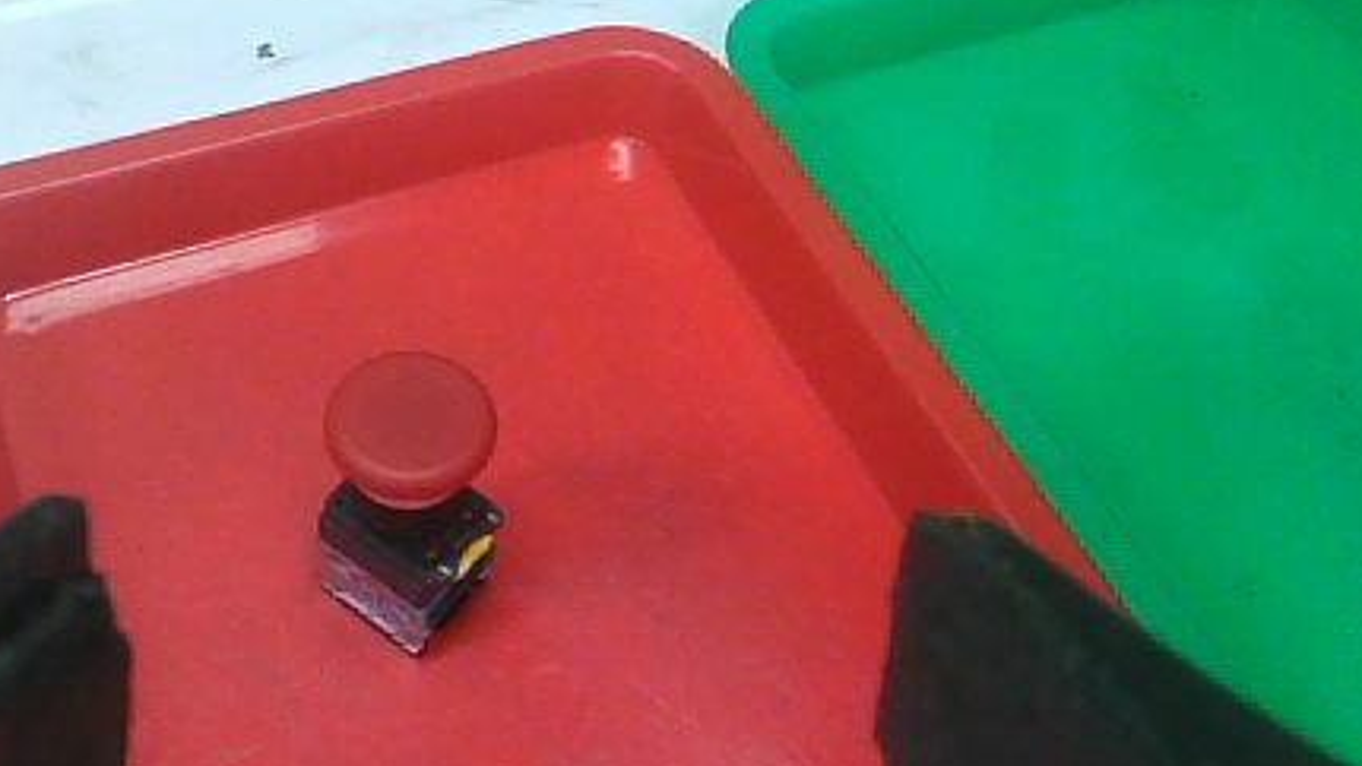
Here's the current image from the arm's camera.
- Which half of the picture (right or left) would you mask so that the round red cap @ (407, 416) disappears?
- Left.
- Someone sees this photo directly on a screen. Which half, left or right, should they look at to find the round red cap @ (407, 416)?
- Left.
